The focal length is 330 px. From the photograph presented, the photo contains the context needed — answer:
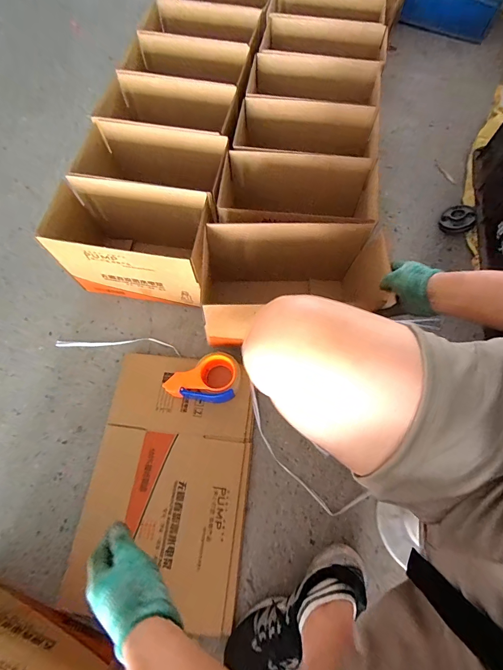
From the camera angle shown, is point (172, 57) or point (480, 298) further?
point (172, 57)

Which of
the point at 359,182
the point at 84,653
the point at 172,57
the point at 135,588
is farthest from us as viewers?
the point at 172,57

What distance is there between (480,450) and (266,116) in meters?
0.87

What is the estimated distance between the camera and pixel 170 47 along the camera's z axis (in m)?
0.91

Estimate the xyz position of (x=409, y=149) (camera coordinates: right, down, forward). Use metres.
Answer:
(0.503, -0.593, 1.040)

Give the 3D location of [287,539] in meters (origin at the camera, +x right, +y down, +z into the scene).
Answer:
(0.073, 0.412, 0.675)

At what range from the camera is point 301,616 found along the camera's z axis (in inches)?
20.24

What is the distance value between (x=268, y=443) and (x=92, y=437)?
0.40m

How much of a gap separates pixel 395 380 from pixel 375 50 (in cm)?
113.0

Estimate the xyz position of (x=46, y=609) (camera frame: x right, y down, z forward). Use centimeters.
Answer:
(-37.9, 50.7, 62.4)

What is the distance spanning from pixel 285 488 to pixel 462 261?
73.5 centimetres

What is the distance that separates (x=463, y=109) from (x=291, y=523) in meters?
1.36

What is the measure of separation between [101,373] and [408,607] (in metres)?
0.72

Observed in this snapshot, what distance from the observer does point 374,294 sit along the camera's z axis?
0.82 meters

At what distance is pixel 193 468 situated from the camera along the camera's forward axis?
701 mm

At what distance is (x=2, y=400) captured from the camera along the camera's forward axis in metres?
0.79

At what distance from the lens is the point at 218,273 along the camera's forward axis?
2.607 feet

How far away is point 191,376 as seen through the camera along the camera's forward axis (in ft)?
2.33

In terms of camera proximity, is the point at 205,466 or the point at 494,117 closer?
the point at 205,466

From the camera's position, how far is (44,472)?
0.73 metres

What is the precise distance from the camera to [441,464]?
1.082 feet

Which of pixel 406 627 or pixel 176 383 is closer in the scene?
pixel 406 627

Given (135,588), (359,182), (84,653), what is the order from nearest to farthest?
(135,588) → (84,653) → (359,182)
